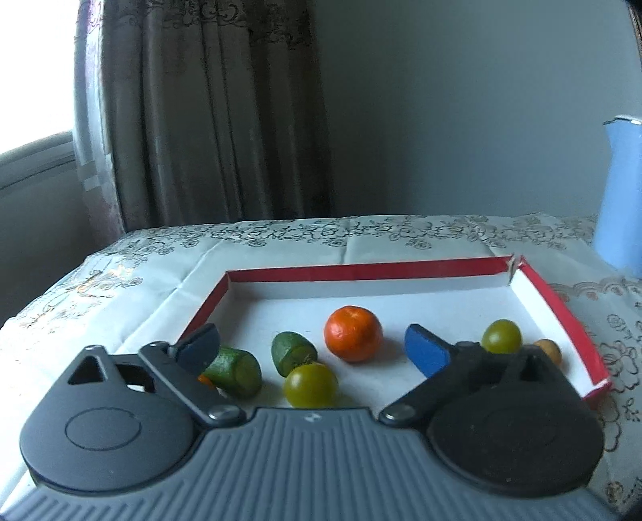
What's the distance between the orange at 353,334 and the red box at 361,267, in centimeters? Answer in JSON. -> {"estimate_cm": 9.9}
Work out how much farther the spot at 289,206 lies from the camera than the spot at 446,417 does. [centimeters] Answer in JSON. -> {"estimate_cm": 108.8}
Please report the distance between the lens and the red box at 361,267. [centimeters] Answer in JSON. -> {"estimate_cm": 29.5}
